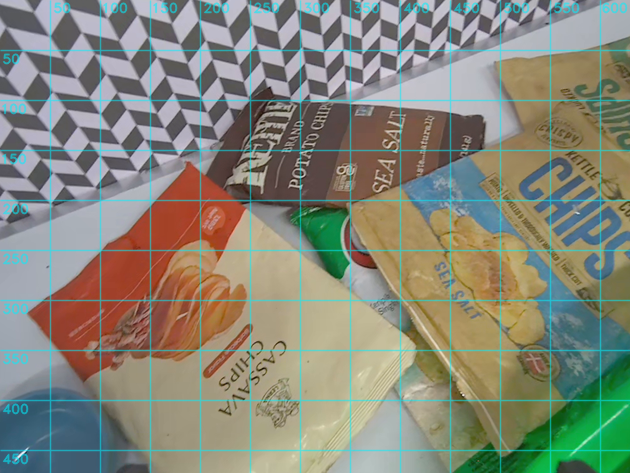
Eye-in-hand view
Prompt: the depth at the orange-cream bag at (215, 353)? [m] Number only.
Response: 0.322

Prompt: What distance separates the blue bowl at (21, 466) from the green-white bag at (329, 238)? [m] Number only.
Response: 0.292

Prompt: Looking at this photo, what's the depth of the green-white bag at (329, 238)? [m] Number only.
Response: 0.369

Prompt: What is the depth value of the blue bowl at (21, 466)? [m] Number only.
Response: 0.331

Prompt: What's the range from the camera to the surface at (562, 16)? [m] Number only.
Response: 0.576

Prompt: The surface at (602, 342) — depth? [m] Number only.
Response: 0.318

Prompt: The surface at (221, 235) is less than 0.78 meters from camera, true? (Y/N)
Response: Y

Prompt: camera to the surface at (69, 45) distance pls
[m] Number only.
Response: 0.383

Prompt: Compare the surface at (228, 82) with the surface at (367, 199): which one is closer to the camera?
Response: surface at (367, 199)

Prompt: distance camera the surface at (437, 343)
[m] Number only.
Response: 0.309

